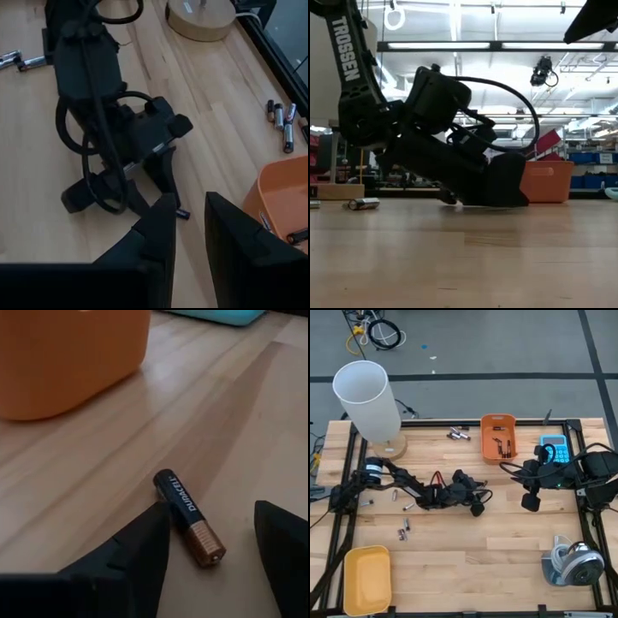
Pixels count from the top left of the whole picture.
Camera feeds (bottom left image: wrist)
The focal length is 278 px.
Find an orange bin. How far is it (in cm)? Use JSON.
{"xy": [26, 353], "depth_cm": 12.0}
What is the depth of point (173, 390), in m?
0.184
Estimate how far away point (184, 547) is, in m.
0.101
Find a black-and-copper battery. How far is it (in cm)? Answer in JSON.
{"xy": [189, 518], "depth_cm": 9.9}
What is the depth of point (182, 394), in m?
0.181
